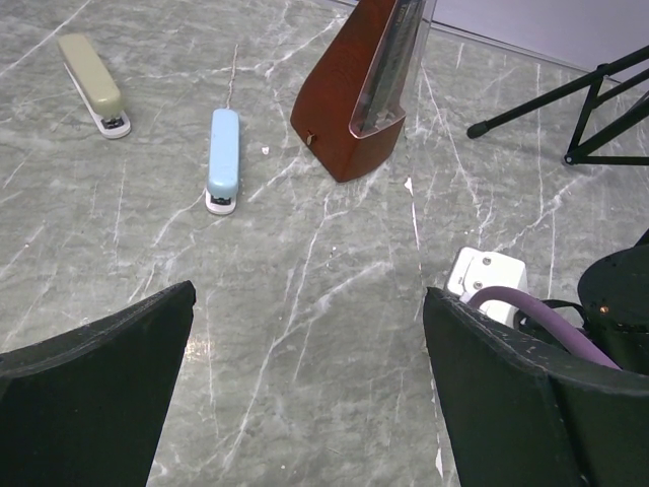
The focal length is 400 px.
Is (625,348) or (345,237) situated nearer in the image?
(625,348)

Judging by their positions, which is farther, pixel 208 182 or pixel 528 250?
pixel 528 250

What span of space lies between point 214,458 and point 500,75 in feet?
2.149

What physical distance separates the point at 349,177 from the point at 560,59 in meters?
0.522

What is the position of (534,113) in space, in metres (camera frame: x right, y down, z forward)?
(0.331, -0.207, 0.614)

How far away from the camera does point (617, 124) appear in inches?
19.94

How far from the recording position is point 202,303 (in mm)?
364

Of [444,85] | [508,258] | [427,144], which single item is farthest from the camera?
[444,85]

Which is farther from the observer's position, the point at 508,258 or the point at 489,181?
the point at 489,181

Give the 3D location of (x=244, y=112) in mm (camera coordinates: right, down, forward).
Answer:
(-91, -155, 459)

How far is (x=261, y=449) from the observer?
332 mm

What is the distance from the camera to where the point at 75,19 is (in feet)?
1.448

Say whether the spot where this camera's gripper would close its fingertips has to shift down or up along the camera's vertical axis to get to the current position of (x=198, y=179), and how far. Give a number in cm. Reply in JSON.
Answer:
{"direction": "up", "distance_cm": 8.7}

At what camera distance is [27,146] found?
1.223ft

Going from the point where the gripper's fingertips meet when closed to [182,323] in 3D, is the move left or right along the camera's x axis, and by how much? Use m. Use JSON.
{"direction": "left", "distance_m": 0.043}

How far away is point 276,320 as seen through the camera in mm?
378

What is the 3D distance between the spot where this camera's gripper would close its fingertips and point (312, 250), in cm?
26.7

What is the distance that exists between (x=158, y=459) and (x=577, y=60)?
862 mm

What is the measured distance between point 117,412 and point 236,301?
27.9 cm

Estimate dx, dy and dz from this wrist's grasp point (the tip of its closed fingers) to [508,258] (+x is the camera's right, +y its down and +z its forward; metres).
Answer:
(0.133, -0.009, 0.122)

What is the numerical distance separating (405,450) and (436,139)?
378 millimetres

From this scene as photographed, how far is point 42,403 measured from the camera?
71mm

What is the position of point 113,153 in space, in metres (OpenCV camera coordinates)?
(-0.210, -0.092, 0.394)

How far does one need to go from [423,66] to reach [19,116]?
19.85 inches

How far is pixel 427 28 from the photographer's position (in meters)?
0.348

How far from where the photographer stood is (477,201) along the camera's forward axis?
50.9 centimetres

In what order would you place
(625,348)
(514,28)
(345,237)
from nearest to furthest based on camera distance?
1. (625,348)
2. (345,237)
3. (514,28)
